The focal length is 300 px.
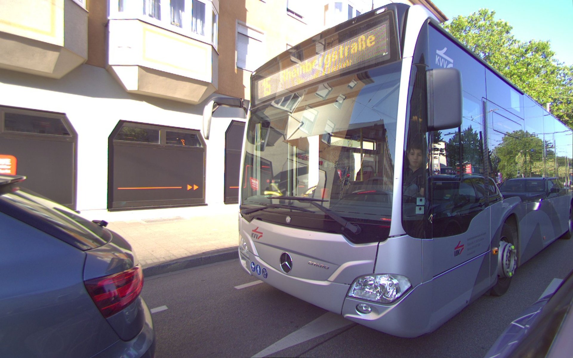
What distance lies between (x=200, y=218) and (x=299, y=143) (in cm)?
534

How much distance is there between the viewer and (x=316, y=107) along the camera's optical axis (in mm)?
3251

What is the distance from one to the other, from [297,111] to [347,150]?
77 cm

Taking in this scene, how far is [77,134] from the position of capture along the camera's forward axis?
7.68 metres

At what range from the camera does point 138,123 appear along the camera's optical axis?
8641 mm

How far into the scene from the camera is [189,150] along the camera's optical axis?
31.7 ft

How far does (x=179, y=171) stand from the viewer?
9487 mm

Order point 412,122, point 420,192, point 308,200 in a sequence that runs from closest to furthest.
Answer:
point 412,122 < point 420,192 < point 308,200

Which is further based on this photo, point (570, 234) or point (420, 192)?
point (570, 234)

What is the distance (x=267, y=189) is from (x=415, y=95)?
7.87 feet

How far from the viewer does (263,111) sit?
3873 millimetres

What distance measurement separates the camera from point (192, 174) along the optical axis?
32.1 feet

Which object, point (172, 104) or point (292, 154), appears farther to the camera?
point (172, 104)

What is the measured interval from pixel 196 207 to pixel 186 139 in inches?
105

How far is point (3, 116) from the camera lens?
22.1 ft

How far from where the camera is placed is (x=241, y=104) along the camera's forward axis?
4102mm

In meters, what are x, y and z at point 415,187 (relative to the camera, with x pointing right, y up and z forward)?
(1.09, -0.10, 2.44)

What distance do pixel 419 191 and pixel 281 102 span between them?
1779 mm

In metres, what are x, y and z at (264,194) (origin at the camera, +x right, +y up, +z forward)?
(-0.22, -0.23, 3.65)

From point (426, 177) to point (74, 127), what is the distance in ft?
27.4

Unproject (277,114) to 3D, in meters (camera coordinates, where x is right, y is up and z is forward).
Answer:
(-0.06, 0.76, 3.84)

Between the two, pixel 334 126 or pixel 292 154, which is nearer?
pixel 334 126

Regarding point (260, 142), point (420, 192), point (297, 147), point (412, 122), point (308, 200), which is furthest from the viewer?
point (297, 147)
